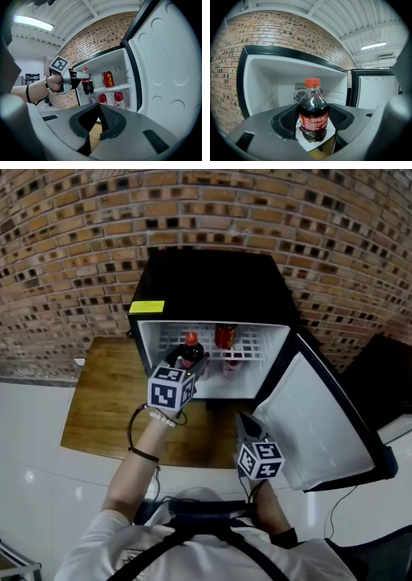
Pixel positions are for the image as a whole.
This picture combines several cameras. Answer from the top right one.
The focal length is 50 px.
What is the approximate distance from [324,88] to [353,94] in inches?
8.03

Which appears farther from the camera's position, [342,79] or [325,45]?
[325,45]

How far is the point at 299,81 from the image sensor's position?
299 mm

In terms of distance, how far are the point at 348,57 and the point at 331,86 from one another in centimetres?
210.4

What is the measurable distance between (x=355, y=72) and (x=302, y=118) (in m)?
0.292

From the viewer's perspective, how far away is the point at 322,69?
14.2cm

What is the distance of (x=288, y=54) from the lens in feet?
0.272

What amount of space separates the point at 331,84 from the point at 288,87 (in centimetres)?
27.9

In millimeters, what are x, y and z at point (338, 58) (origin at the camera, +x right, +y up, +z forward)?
(678, 548, 1036)

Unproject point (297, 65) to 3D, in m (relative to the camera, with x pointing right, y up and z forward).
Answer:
(-0.033, 0.035, 0.106)

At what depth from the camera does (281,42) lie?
1.265 feet

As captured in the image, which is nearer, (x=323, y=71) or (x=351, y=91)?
(x=323, y=71)

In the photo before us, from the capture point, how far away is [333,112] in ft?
0.216

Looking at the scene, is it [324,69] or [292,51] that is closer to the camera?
[292,51]

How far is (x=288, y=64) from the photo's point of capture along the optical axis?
9.9cm

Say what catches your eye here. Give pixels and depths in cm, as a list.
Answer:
- cola bottle [313, 108]: 6.9 cm

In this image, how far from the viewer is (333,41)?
37.68 inches

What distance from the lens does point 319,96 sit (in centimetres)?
8.2
